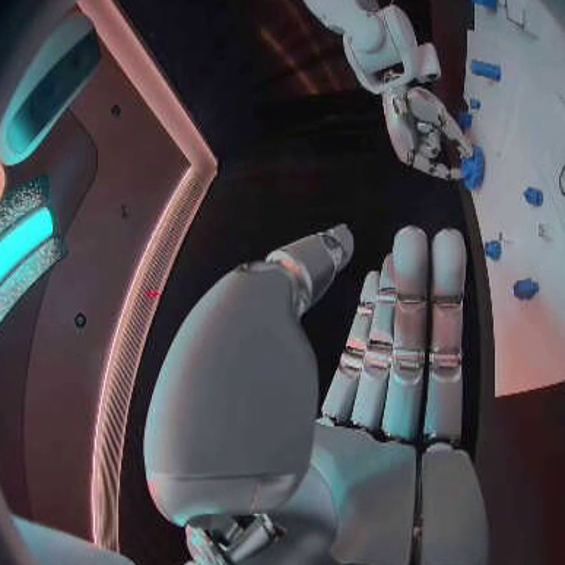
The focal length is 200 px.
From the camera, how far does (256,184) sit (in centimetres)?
121.4

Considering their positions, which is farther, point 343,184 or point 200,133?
point 200,133

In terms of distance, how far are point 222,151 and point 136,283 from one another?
1.210 meters

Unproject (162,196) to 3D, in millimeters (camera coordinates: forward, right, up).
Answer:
(1321, -896, 524)

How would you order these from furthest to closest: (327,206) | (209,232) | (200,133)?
(200,133) > (209,232) > (327,206)

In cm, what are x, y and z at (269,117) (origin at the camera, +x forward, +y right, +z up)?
(138.5, -13.1, 102.8)

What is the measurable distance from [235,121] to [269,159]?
58.9cm

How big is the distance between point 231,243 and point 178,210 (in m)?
0.631

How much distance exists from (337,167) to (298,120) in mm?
619

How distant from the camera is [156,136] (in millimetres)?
1341

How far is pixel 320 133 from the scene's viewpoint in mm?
1150

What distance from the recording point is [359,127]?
1017 millimetres

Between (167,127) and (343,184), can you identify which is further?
(167,127)

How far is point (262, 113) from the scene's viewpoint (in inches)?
54.76

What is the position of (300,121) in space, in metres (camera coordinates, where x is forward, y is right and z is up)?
(1.310, 0.099, 0.949)

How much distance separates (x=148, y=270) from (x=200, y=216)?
0.467 meters

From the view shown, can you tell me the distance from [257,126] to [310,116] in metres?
0.443

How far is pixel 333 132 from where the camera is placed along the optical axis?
1.103 meters

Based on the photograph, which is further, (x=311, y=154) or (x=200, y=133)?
(x=200, y=133)

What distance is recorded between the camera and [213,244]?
1.137 meters

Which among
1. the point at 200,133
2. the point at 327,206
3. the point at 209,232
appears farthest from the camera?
the point at 200,133

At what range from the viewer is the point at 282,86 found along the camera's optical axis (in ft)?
4.037

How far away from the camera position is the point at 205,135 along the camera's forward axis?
1.696 metres
